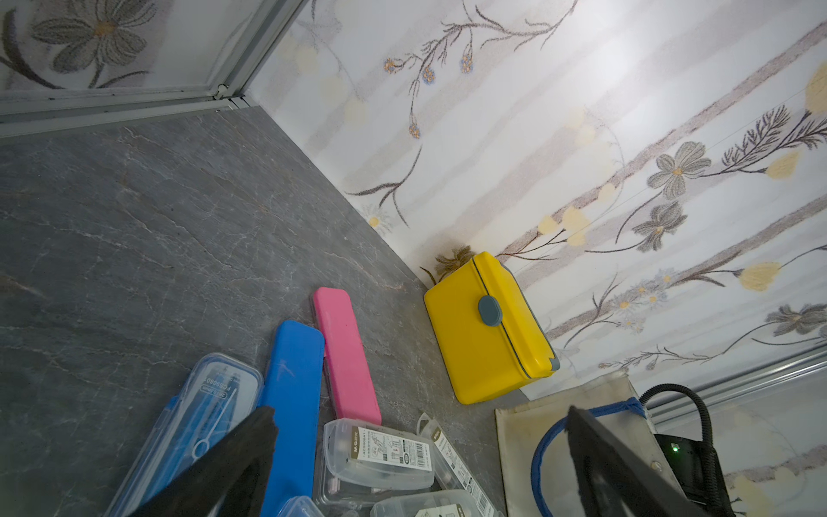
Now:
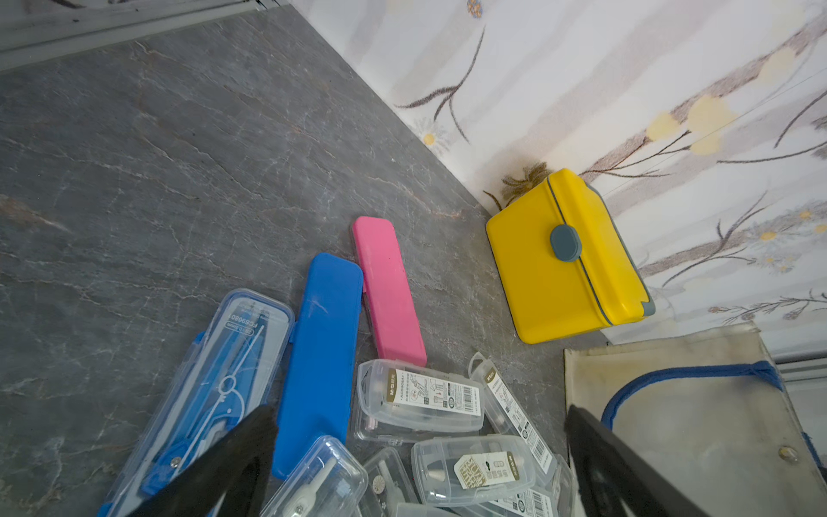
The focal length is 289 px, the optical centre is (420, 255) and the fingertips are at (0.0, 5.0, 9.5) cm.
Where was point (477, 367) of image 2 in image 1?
[424, 427]
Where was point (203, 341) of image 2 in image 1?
[177, 406]
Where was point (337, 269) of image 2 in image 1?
[302, 335]
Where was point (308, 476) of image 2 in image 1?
out of view
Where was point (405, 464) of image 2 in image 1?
out of view
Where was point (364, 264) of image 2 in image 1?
[325, 330]
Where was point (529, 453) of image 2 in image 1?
[474, 506]
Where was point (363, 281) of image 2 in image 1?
[324, 346]
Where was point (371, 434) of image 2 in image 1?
[334, 497]
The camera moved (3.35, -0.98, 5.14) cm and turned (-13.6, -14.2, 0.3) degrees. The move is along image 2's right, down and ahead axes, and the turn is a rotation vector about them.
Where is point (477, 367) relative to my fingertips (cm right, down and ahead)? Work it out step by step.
Match in image 1: (424, 427)
Lens distortion: small, but non-square pixels can throw off triangulation
Depth ~ 33.6 cm
Right of the camera ~ 6.6 cm
Down from the camera ~ 12.2 cm
Offset = (right, down, depth) - fingertips = (6.6, 12.2, 33.6) - (0.0, 5.0, 9.5) = (6.6, 7.2, 24.1) cm
Between the fingers? no
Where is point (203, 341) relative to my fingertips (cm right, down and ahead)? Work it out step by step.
Match in image 1: (177, 406)
Lens distortion: small
Without the rotation = (177, 406) rotated by (13.6, 14.2, -0.3) degrees = (293, 313)
Shift in x = 293 - 203 = 90 px
Pixels from centre = 293 - 420 = -127 px
Depth = (focal length * move right - pixels from centre * move ahead) / shift = (289 * 3.35 - (-127) * 5.14) / 90 = (968.15 - (-652.78)) / 90 = 1620.93 / 90 = 18.0 cm
Right of the camera ~ -13.6 cm
Down from the camera ~ 5.0 cm
Offset = (right, down, depth) - fingertips = (-13.6, 5.0, 18.0) - (0.0, 5.0, 9.5) = (-13.6, 0.0, 8.5) cm
Between the fingers? no
